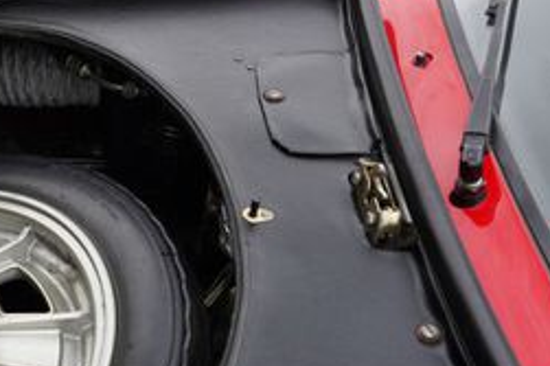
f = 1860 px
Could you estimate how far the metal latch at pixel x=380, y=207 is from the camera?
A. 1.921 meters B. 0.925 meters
A
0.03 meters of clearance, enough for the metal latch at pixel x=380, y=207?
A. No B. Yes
A
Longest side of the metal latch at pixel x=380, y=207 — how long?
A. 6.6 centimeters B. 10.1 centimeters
B
